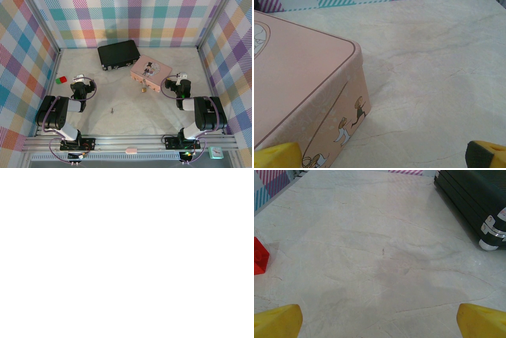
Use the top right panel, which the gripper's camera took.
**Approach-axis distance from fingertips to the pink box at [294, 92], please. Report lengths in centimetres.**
About 2.6 cm

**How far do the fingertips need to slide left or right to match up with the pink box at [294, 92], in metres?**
0.057 m to the left

